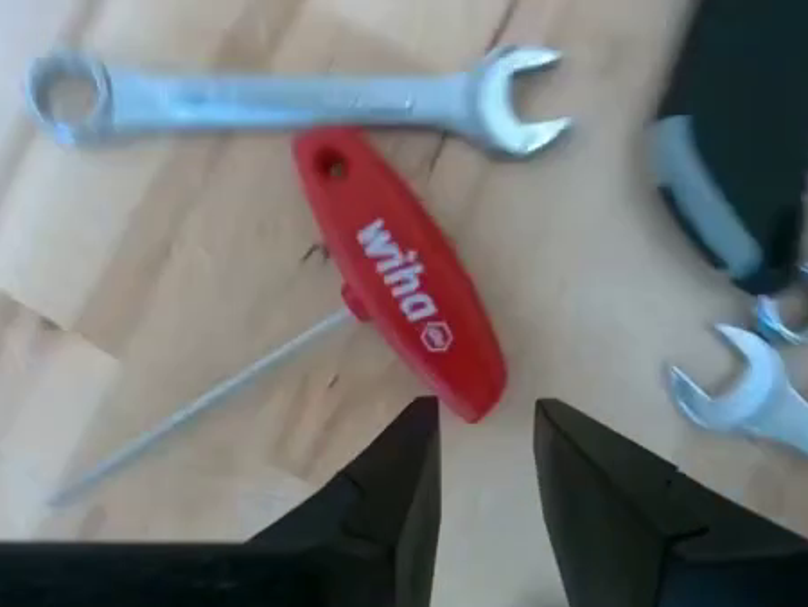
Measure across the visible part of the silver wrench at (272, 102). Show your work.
Real size ≈ 12.4 cm
Opposite edges: (29, 102), (510, 102)
Size in the image = 510 − 29 = 481 px
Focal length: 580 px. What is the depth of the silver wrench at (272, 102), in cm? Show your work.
Distance from the camera = focal length × real size ÷ size in the image = 580 × 12.4 ÷ 481 = 15.0 cm
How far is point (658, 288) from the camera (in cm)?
14.4
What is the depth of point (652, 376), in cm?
14.6
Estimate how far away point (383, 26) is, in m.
0.144
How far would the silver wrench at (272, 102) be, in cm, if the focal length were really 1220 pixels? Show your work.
Distance from the camera = focal length × real size ÷ size in the image = 1220 × 12.4 ÷ 481 = 31.5 cm
